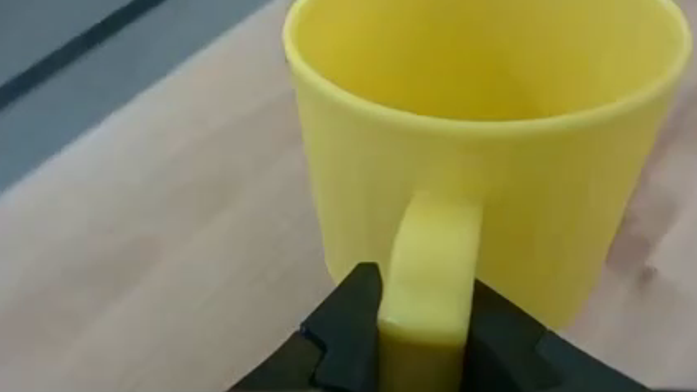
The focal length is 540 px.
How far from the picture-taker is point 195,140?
0.26 meters

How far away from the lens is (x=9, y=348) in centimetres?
21.3

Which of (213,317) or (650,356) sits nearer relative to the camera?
(213,317)

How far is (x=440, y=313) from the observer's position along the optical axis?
81mm

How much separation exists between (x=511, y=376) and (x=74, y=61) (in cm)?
174.2

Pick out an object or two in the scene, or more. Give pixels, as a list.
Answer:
- yellow mug [490, 122]

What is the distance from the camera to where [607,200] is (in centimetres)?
11.0

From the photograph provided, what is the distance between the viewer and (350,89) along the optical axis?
0.15m

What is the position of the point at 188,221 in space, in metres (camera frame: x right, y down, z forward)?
(-0.072, 0.011, 0.242)

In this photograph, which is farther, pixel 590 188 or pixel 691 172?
pixel 691 172

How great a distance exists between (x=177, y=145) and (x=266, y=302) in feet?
0.30

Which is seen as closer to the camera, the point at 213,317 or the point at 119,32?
the point at 213,317

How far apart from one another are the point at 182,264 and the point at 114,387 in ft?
0.18

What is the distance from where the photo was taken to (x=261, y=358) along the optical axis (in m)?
0.21

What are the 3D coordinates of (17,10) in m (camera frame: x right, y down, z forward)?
(-1.022, -0.573, 1.642)

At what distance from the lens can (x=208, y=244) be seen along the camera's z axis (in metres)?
0.24

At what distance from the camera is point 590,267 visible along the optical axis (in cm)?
12.6

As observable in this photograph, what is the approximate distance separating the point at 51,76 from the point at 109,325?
1555 millimetres
